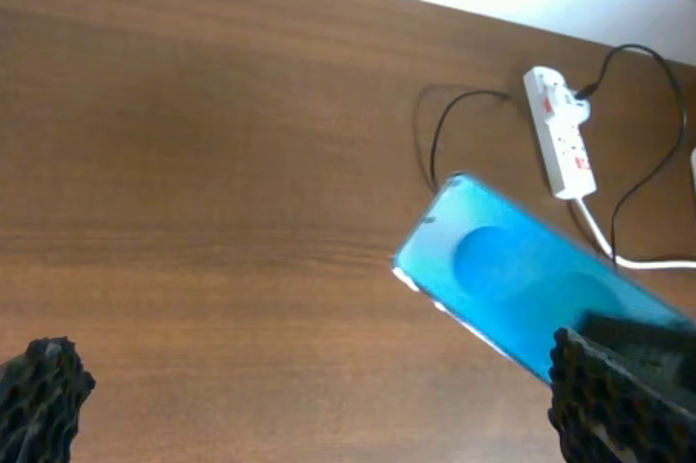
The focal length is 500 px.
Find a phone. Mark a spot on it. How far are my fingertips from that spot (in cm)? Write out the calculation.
Where the fingertips would meet: at (317, 364), depth ≈ 9.5 cm
Phone: at (502, 272), depth ≈ 27.5 cm
Forward = object depth − fingertip depth = 27.5 − 9.5 = 18.0 cm
Right of the fingertips ≈ 10.1 cm
Down from the fingertips ≈ 1.3 cm
Total distance = √(forward² + right² + down²) = √(18.0² + 10.1² + 1.3²) = 20.7 cm
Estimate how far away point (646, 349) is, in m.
0.238
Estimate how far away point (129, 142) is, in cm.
51.3
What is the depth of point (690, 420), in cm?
6.5
